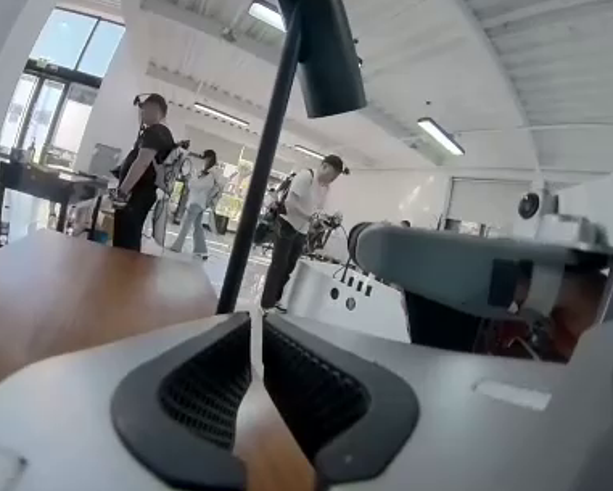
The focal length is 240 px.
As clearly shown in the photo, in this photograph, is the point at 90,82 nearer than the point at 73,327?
No

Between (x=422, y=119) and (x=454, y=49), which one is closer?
(x=454, y=49)

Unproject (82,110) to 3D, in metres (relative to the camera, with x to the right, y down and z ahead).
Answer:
(-5.451, -3.173, 3.765)

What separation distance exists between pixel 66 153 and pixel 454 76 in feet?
25.01

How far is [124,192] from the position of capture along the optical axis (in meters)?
1.30

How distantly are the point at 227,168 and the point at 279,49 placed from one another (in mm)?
3888

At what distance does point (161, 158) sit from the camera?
4.545 feet

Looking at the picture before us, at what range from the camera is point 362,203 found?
550.9cm

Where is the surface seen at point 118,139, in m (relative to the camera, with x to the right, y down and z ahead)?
(-4.451, -2.423, 4.294)

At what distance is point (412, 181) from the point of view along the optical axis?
4.96 metres

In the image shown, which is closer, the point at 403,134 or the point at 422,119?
the point at 422,119

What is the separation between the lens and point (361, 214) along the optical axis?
216.59 inches

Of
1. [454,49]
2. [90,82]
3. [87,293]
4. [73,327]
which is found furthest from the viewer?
[90,82]

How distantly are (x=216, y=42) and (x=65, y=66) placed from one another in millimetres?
5174

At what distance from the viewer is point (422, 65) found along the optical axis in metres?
2.15

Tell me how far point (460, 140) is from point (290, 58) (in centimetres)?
462.1

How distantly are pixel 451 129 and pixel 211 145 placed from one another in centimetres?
517.6

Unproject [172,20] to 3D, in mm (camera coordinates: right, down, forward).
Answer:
(-1320, -2350, 1600)

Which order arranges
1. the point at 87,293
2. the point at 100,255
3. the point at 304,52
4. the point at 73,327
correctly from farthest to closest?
the point at 100,255 > the point at 87,293 > the point at 73,327 > the point at 304,52

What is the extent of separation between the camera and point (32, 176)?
0.79 m

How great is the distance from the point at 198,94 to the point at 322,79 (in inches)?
186.06

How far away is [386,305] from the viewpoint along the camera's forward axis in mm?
1874

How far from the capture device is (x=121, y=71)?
380.9cm
